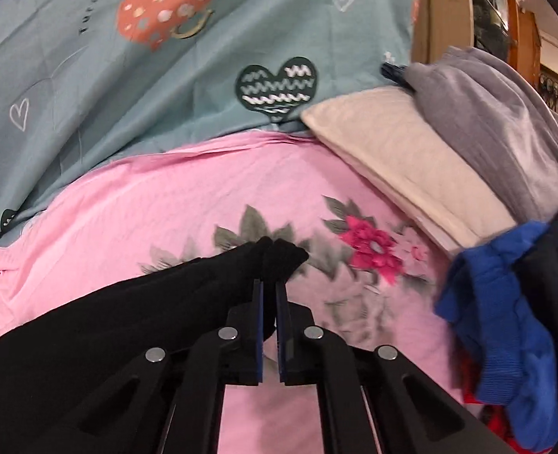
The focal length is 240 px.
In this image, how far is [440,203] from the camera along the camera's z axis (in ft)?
0.656

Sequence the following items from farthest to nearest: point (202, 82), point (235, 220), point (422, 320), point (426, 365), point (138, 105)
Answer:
point (202, 82) → point (138, 105) → point (235, 220) → point (422, 320) → point (426, 365)

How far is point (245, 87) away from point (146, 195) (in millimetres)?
234

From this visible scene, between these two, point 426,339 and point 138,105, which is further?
point 138,105

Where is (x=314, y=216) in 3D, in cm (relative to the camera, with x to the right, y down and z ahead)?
(3.6, -1.1, 24.6)

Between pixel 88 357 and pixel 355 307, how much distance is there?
219 millimetres

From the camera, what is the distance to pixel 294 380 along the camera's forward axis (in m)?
0.063

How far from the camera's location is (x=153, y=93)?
264 mm

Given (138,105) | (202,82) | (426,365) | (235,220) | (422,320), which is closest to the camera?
(426,365)

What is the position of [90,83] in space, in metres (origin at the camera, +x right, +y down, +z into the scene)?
(-0.238, -0.183, 0.189)

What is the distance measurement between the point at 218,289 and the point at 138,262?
0.318ft

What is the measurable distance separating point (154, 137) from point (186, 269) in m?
0.235

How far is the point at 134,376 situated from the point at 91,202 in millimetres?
277

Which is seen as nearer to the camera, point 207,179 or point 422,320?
point 422,320

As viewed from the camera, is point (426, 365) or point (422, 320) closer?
point (426, 365)

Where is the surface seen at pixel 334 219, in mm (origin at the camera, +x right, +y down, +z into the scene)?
(58, -8, 245)

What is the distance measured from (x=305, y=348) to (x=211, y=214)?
0.195 metres

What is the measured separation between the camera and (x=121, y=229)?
0.734 feet

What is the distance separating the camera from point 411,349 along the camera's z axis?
154 millimetres

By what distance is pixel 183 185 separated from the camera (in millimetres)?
268

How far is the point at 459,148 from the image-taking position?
187 mm

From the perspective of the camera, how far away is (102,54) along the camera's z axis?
6.91 inches

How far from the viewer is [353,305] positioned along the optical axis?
183 millimetres
